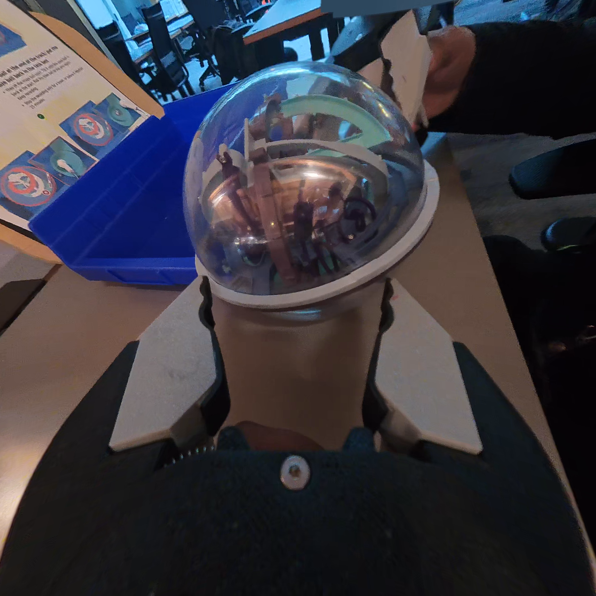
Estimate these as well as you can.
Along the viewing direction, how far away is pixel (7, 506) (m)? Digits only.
0.201
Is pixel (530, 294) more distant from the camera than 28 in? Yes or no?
no
